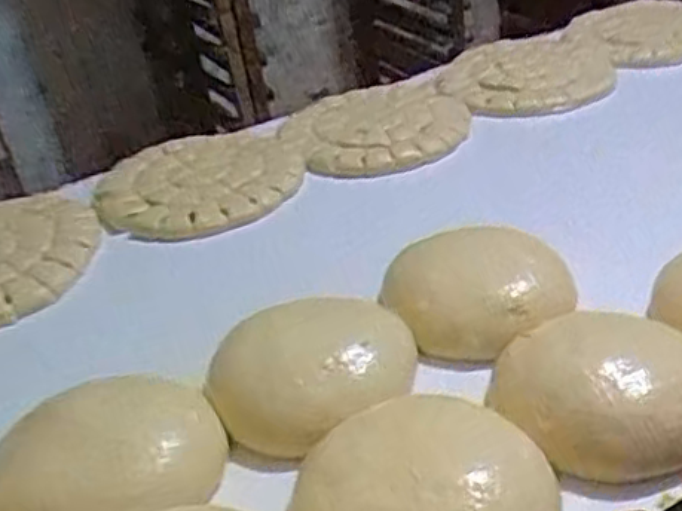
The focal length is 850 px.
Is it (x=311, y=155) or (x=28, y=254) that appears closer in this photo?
(x=28, y=254)

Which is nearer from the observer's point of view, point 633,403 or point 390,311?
point 633,403

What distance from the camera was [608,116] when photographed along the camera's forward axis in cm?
141.0

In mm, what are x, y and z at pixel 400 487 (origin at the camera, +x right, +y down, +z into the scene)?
(46, 179, 656)

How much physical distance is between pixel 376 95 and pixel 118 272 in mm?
530

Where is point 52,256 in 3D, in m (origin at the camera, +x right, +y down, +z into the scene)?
(-0.370, 0.001, 1.129)

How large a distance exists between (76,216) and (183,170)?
0.17 m

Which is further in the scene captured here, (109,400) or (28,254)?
(28,254)

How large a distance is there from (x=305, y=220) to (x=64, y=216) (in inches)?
13.08

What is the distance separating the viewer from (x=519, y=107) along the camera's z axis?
1.32 metres

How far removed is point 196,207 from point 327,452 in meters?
0.57

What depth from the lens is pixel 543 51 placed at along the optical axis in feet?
4.87

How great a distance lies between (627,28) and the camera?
1.51 metres

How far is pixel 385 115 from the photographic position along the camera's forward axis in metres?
1.36

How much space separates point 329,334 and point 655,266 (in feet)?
3.17

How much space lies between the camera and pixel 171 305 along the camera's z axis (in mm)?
1225

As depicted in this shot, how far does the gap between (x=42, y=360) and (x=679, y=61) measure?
3.762 feet

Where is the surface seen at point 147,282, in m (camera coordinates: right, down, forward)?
(-0.261, 0.037, 1.179)

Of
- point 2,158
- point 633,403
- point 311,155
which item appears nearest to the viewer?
point 633,403

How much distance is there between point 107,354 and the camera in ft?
4.00

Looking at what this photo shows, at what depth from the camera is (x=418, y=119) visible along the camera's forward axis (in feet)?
4.37

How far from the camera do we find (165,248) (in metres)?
1.16

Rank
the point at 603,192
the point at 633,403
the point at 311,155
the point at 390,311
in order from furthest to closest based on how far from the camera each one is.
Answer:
the point at 603,192 > the point at 311,155 > the point at 390,311 > the point at 633,403
